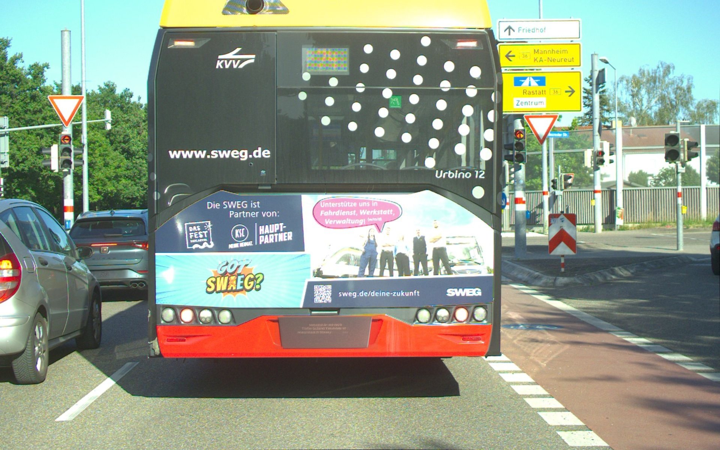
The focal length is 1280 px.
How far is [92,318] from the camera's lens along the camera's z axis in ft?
41.7

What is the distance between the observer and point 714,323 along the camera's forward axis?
53.5ft

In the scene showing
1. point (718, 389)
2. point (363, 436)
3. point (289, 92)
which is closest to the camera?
point (363, 436)

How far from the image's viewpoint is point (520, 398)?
1006cm

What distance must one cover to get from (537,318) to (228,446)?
922 centimetres

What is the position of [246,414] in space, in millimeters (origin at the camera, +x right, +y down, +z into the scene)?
(-802, 1391, 9244)

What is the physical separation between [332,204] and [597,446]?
267 centimetres

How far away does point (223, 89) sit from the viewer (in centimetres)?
904

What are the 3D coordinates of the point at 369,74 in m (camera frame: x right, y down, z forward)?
(0.08, -1.00, 8.87)

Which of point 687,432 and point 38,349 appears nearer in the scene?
point 687,432

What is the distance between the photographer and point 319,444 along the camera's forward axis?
8124 millimetres

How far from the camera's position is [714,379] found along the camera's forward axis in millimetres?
11147

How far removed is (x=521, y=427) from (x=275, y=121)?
2.71 m

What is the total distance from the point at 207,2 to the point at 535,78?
2222cm

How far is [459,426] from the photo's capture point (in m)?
8.70

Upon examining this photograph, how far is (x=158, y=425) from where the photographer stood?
28.7ft

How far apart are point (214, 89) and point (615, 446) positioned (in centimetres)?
364

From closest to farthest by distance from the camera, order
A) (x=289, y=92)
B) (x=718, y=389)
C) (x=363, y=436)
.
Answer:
(x=363, y=436) < (x=289, y=92) < (x=718, y=389)

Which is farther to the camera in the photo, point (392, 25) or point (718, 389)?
point (718, 389)

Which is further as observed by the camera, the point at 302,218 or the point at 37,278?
the point at 37,278

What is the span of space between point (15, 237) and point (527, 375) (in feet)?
14.9

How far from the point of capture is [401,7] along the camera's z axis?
9.06 m

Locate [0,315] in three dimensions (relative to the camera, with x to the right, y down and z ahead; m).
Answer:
(-3.05, 0.81, 11.00)
